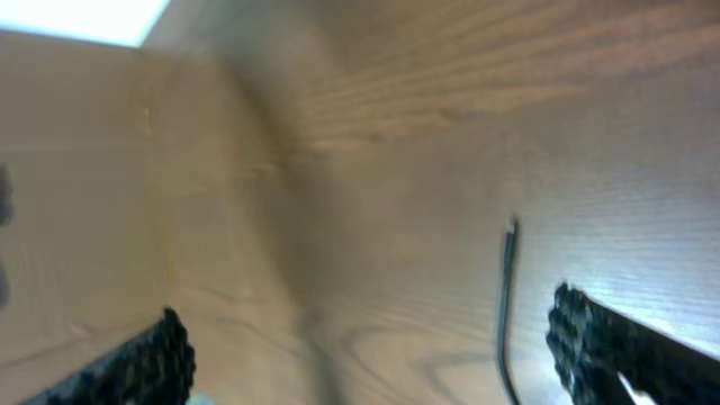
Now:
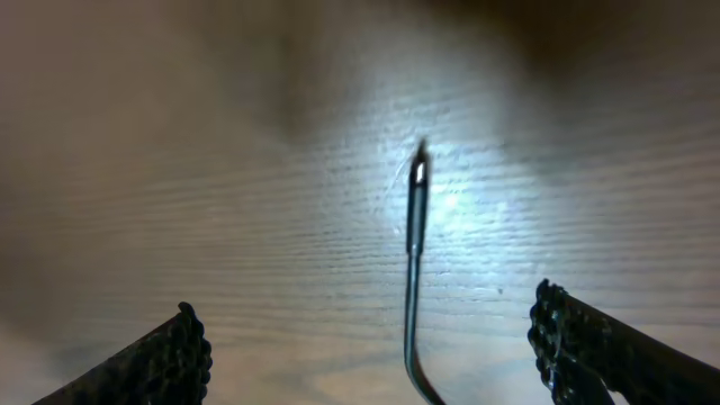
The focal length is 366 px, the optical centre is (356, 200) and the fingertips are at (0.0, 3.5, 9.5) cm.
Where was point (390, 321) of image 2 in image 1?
[492, 326]
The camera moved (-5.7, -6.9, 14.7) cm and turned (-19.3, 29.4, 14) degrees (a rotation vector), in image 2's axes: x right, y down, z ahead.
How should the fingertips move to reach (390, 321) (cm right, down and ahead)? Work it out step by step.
Match in image 1: (492, 326)
Lens distortion: small
With the camera's turn undone = (492, 326) rotated by (19.3, -29.4, -14) degrees = (305, 183)
Parallax in y = 183 − 321 = -138 px
Pixels from centre = 183 − 200 = -17 px
Depth = (focal length × move down − pixels from centre × move ahead) ÷ parallax = (366 × (-6.9) − (-17) × 14.7) ÷ (-138) = (-2525.4 − (-249.9)) ÷ (-138) = -2275.5 ÷ (-138) = 16.5 cm
Right of the camera = (x − centre x) × depth ÷ focal length = (390 − 356) × 16.5 ÷ 366 = 1.5 cm
Down from the camera = (y − centre y) × depth ÷ focal length = (321 − 200) × 16.5 ÷ 366 = 5.5 cm
Offset = (right, down, depth) − fingertips = (1.5, 5.5, 16.5) − (0.0, 3.5, 9.5) = (1.5, 2.0, 7.0) cm
If I closed now, would that point be between the fingertips? no
